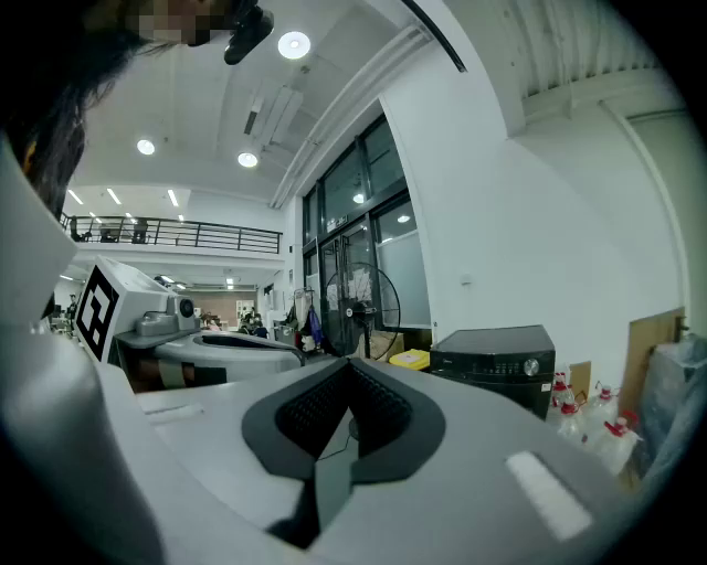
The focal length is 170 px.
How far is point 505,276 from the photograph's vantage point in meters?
1.016

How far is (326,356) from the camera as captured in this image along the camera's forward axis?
3.241 m

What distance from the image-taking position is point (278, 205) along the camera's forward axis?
5109 millimetres

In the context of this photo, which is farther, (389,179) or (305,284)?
(305,284)

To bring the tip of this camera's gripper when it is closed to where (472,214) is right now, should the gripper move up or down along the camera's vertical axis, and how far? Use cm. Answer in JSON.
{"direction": "up", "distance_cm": 61.1}

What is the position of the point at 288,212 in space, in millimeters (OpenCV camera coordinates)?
(-1939, -2103, 4879)

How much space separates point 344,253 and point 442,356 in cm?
261.4

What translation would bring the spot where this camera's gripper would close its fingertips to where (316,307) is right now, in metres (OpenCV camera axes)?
(-0.770, 0.594, 3.628)

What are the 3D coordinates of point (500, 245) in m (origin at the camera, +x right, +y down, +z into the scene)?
(1.183, -0.264, 1.038)

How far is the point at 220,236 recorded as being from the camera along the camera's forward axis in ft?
13.071

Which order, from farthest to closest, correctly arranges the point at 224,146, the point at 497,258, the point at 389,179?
1. the point at 224,146
2. the point at 389,179
3. the point at 497,258

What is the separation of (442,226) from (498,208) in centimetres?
52.5

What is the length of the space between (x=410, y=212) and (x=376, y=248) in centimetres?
73.6

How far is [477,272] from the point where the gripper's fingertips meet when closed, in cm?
152.4

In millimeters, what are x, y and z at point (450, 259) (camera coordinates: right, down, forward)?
(906, -175, 1381)

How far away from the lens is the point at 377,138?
255.8cm

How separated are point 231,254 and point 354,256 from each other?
11.928 ft

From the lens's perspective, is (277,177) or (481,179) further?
(277,177)

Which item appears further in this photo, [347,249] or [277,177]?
[277,177]

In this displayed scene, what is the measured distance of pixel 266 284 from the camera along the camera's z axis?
5984mm

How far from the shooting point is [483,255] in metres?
1.151

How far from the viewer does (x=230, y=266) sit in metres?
4.189

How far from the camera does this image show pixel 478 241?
3.855 ft

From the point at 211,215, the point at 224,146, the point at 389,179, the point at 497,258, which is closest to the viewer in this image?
the point at 497,258

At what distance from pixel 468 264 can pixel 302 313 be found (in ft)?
10.618

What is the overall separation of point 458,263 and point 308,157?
163.20 inches

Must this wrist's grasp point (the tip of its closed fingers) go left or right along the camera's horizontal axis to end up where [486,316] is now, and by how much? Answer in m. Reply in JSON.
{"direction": "right", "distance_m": 1.115}
